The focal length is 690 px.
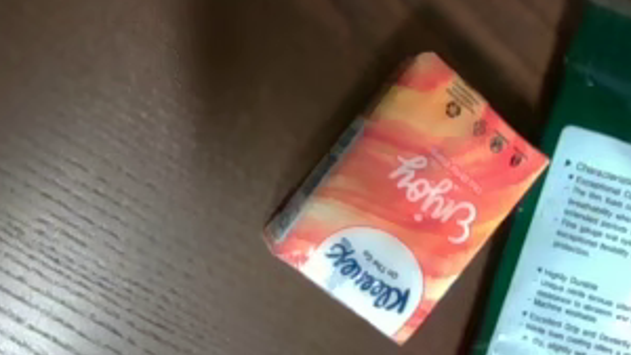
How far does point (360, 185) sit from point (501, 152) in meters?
0.044

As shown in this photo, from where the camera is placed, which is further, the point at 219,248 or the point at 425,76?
the point at 219,248

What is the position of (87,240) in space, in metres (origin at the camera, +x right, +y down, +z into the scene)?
(-0.072, 0.020, 0.216)

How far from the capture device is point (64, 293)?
0.217 metres

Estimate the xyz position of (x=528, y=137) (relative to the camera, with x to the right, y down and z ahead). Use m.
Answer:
(0.074, -0.014, 0.235)

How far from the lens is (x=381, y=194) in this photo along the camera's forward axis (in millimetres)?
200

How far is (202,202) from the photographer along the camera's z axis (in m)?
0.220

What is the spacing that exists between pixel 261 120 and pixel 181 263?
5.3 cm

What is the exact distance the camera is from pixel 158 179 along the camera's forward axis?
0.217 metres

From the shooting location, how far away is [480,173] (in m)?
0.203

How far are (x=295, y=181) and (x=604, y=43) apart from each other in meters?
0.112

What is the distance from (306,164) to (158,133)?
0.156ft

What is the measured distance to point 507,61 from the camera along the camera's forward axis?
0.230 metres

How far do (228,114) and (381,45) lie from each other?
5.4 cm

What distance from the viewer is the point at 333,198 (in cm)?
20.0

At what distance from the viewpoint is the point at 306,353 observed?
233 mm

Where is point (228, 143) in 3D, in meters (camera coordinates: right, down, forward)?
(-0.028, -0.011, 0.219)

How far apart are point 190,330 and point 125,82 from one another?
0.271 ft

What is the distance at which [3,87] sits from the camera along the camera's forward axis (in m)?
0.206
